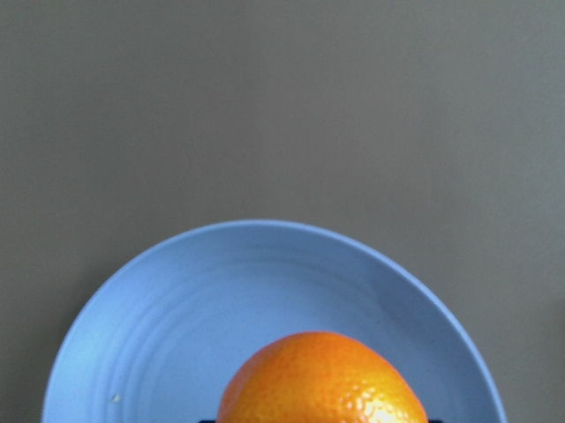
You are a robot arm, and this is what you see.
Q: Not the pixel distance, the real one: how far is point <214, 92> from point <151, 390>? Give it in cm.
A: 17.5 cm.
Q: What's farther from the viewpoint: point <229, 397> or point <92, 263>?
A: Point <92, 263>.
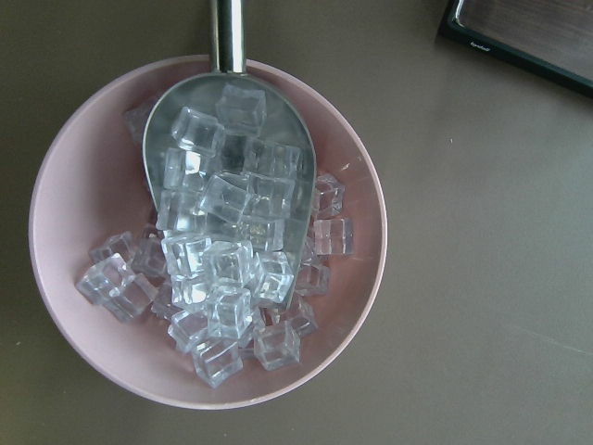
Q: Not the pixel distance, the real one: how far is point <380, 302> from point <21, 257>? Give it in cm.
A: 28.4 cm.
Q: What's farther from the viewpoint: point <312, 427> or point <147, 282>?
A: Point <312, 427>.
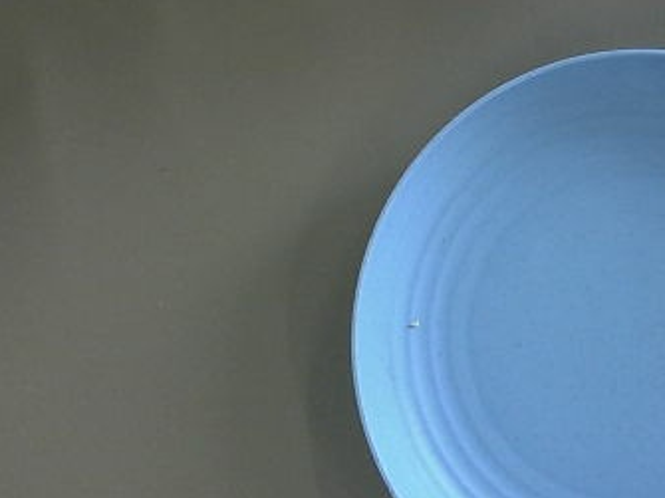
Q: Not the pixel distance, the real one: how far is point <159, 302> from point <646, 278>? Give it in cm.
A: 20.0 cm.
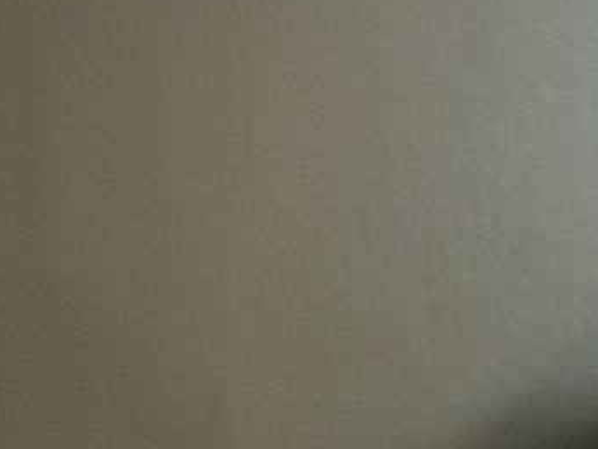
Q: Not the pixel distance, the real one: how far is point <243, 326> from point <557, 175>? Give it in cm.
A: 11.3 cm.
